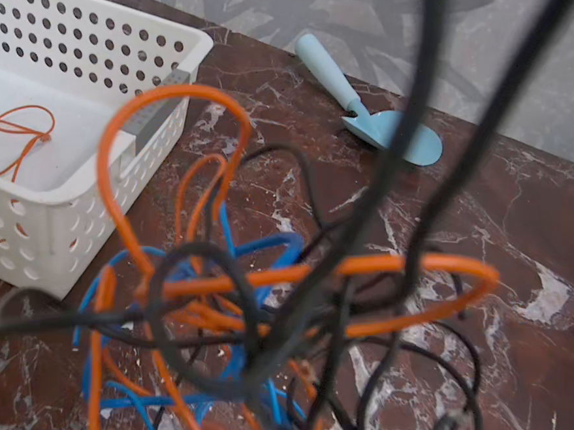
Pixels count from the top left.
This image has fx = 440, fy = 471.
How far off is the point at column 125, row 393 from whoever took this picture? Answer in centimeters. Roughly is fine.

21 cm

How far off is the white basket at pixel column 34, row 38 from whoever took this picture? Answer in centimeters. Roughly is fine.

35 cm

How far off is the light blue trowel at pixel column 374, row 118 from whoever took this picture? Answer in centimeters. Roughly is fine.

47 cm

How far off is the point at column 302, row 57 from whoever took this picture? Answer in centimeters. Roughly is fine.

52 cm

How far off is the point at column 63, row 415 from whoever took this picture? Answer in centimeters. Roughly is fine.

19 cm

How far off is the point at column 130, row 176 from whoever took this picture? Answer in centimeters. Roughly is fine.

26 cm

